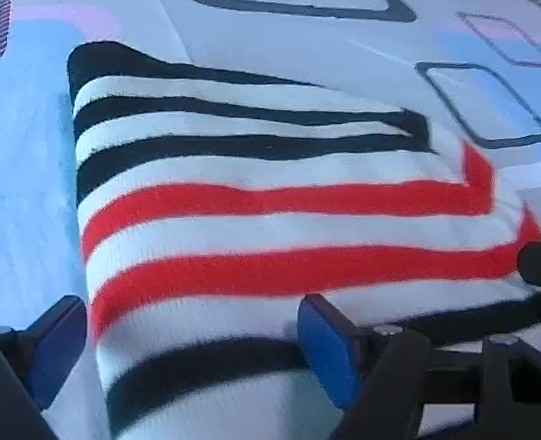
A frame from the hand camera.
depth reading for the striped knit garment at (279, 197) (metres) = 0.21
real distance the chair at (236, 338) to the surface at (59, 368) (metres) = Not in view
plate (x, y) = Not in the image
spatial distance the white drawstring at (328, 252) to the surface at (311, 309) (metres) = Not in frame
